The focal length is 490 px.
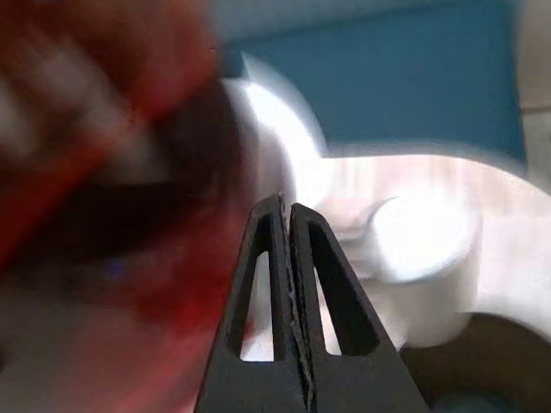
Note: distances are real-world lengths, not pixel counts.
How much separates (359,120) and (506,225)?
572 millimetres

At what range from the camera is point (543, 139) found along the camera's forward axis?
132.2cm

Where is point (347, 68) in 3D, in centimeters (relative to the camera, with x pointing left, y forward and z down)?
(-14.5, 104.5, -28.3)

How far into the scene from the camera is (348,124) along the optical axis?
3.108 feet

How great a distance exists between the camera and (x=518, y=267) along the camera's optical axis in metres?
0.38

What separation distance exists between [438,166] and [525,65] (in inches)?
37.52

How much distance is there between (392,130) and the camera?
912 millimetres

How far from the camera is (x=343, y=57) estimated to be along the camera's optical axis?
3.504 ft

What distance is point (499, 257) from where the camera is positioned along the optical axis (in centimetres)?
38.8

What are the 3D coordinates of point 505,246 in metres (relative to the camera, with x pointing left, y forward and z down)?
(-0.177, 0.392, 0.031)

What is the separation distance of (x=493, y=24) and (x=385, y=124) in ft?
1.06

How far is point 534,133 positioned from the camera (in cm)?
133.7

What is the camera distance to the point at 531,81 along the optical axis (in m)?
1.28

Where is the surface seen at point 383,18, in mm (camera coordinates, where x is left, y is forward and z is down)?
(-231, 1110, -408)

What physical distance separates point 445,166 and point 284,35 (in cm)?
81.7

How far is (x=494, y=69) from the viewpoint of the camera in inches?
37.23
